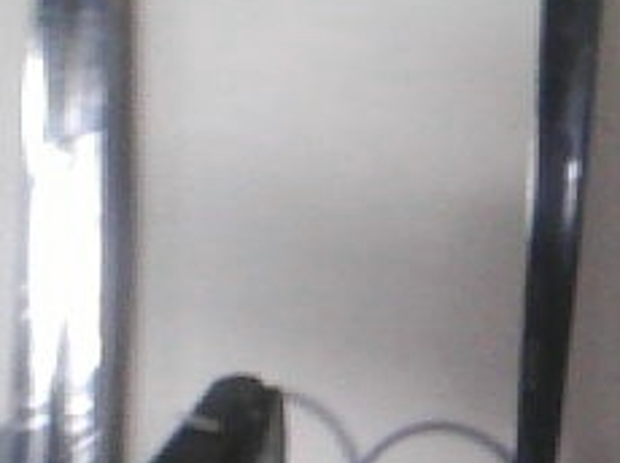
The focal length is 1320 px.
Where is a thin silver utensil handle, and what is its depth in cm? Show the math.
Position in the image: (71, 329)
Endpoints: (30, 39), (127, 42)
Apparent span = √((127 - 30)² + (42 - 39)²) = 97 px
Physical span ≈ 1.3 cm
Distance = focal length · physical span / apparent span = 1320 · 1.3 / 97 = 17.7 cm
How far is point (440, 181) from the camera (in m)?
0.16
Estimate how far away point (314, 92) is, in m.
0.17
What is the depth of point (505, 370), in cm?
16.6
